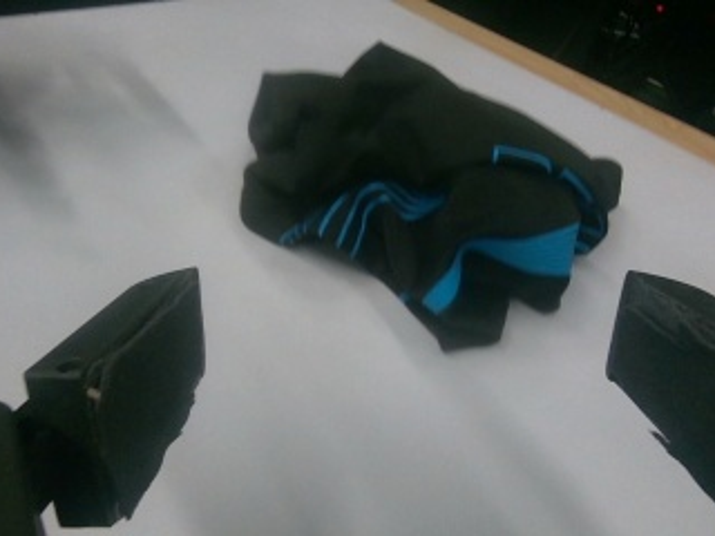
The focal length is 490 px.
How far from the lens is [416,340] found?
23.8 centimetres

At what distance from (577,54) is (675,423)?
66.92 inches

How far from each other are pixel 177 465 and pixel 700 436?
0.569 ft

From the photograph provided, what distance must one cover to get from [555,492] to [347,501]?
8.2 centimetres

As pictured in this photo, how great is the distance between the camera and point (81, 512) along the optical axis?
2.52 inches

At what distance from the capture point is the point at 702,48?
1.554 meters

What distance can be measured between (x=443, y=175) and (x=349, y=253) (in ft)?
0.199

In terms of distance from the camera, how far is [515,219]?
215 millimetres

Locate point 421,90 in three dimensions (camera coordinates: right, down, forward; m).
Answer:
(0.032, -0.089, 0.242)

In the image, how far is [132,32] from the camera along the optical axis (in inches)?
18.20

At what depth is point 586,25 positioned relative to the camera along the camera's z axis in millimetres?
1436

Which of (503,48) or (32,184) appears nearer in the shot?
(32,184)

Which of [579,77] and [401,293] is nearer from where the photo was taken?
[401,293]

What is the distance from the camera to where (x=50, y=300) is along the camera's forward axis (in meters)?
0.235

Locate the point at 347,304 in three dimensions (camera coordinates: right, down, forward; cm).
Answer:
(-0.5, 1.9, 25.0)

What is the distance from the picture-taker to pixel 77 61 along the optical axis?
1.351 feet

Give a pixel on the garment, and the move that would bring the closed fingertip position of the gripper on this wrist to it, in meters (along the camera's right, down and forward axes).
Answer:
[432, 190], offset (0.030, -0.046, 0.136)

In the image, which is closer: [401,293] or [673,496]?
[673,496]
